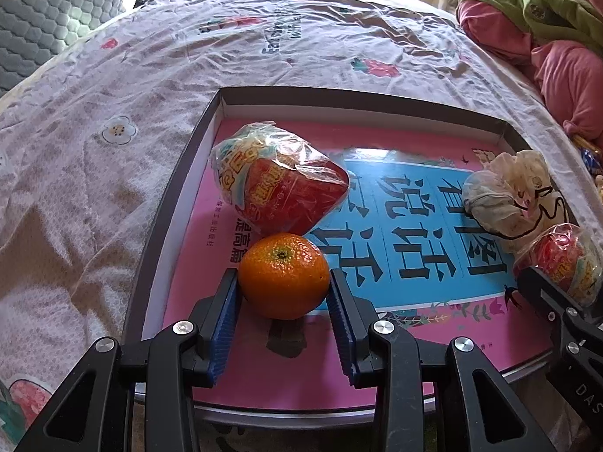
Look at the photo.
1. How wide is the small round orange mandarin from the gripper's point of view (millimetres)?
That'd be about 36 mm.
2. Along the viewing direction, how far away is the small round orange mandarin (millimetres)?
Roughly 102 mm from the viewpoint.
